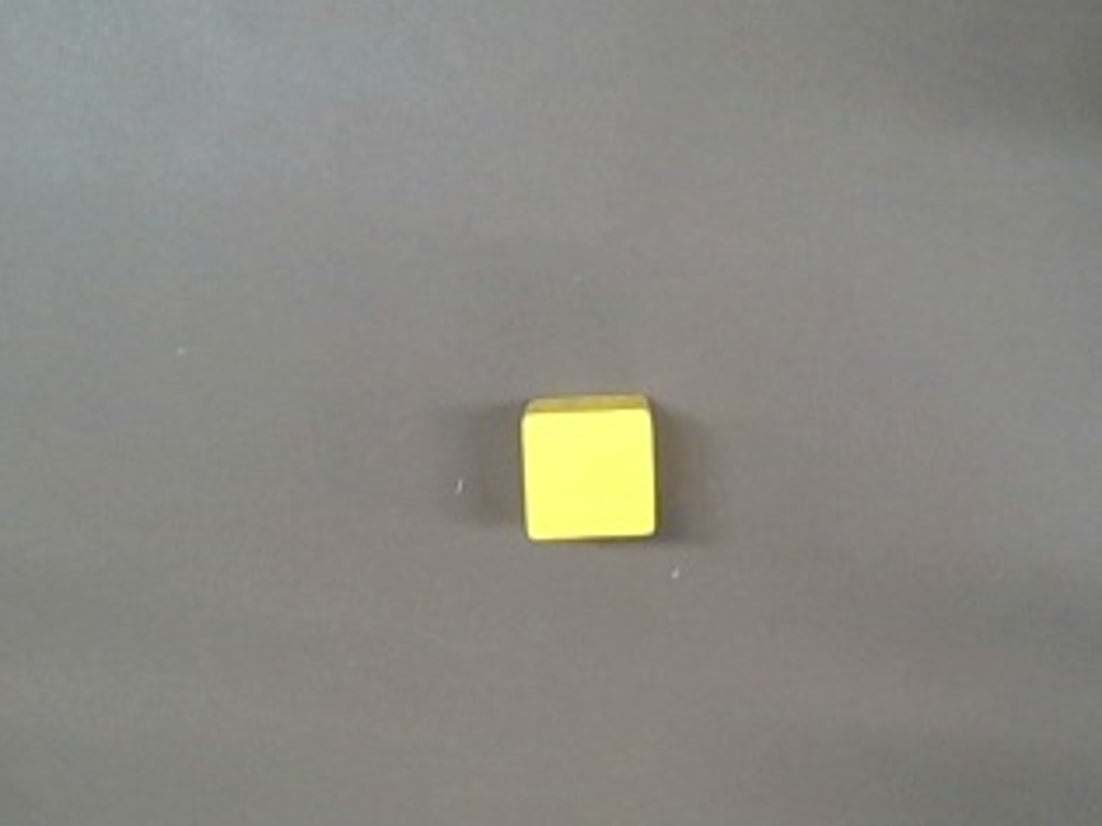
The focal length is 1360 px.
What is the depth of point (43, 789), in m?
0.607
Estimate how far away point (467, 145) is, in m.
0.556
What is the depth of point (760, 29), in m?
0.543
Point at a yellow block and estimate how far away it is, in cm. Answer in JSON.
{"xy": [589, 446], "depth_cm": 52.1}
